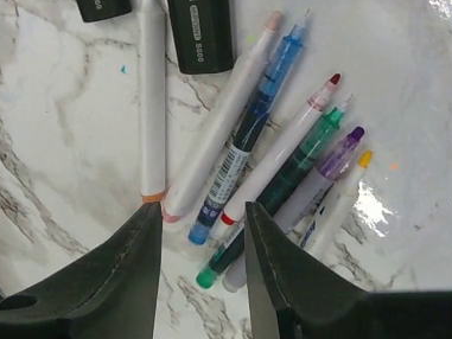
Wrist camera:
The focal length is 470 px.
(1) aligned with the pen at (250, 65) within 0.04 m? (yes/no)
Solution: yes
(2) how far is the white marker at (309, 113) in front of gripper along the direction its pointing
Reply in plain English.
Solution: The approach depth from the fingertips to the white marker at (309, 113) is about 0.058 m.
(3) Relative to where the hand is now, is the white marker at (309, 113) left or right? Reply in plain English.
Solution: From the hand's current position, the white marker at (309, 113) is to the right.
